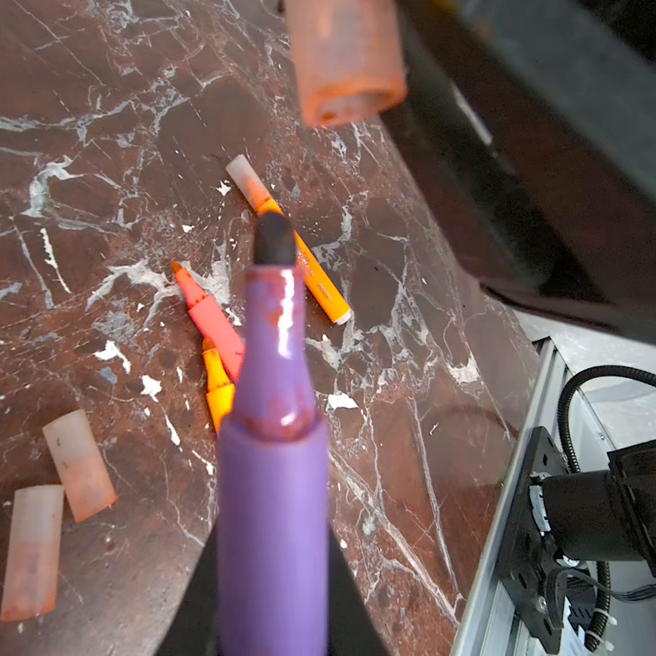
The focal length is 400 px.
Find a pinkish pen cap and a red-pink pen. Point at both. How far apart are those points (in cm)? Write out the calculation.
Pinkish pen cap: pixel (342, 34), depth ≈ 5.3 cm
Red-pink pen: pixel (215, 321), depth ≈ 21.5 cm
Gap across the image ≈ 6.0 cm
Depth gap = 21.5 - 5.3 = 16.2 cm
Total distance = √(gap across the image² + depth gap²) = √(6.0² + 16.2²) = 17.3 cm
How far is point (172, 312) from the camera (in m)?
0.21
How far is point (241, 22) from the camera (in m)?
0.39
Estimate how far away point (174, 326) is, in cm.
21.2
